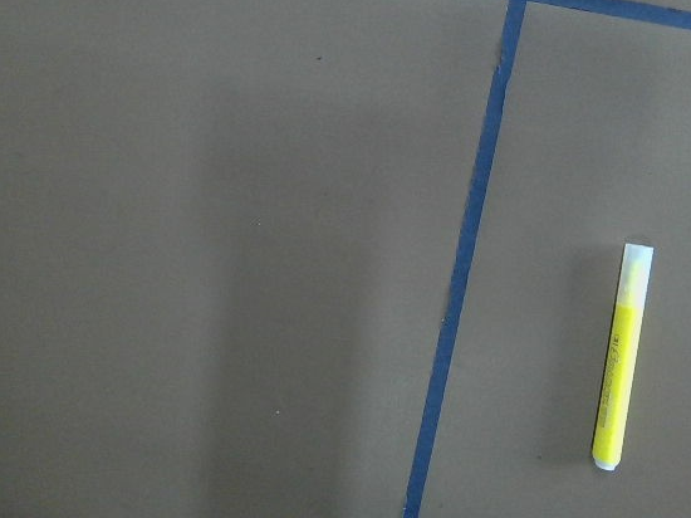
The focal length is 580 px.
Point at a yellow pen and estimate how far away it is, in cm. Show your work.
Position in the image: (636, 263)
Edges: (603, 469), (639, 246)
Size in pixels = √((639 − 603)² + (469 − 246)²) = 226 px
Actual size ≈ 13.3 cm
Distance from the camera = focal length × actual size / size in pixels = 580 × 13.3 / 226 = 34.1 cm
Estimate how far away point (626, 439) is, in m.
0.347
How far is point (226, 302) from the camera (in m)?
0.359
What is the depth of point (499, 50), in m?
0.343
